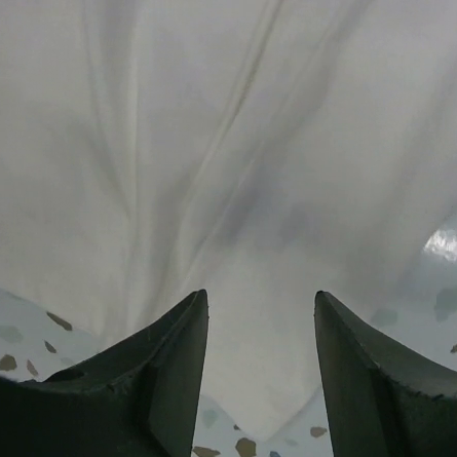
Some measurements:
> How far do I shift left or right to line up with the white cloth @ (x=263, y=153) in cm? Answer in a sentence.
The horizontal offset in the image from the tool tip to the white cloth @ (x=263, y=153) is 0.1 centimeters right.
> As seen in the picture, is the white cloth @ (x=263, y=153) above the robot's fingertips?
Yes.
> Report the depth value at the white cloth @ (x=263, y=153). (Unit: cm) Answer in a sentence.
By my estimate, the white cloth @ (x=263, y=153) is 18.9 centimeters from the camera.
